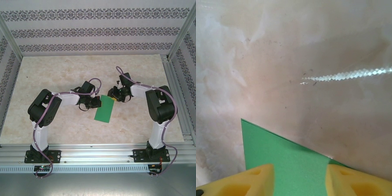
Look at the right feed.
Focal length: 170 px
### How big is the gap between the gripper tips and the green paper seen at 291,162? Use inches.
0.5

